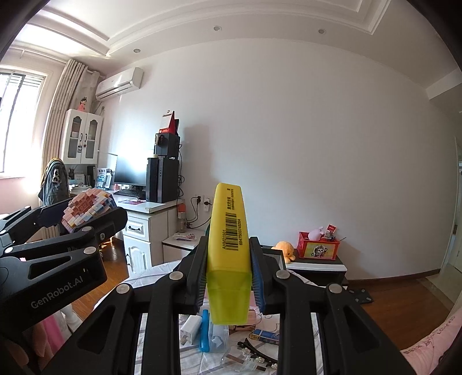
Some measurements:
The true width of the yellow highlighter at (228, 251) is 0.9 inches.
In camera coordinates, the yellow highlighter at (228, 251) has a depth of 3.8 inches.
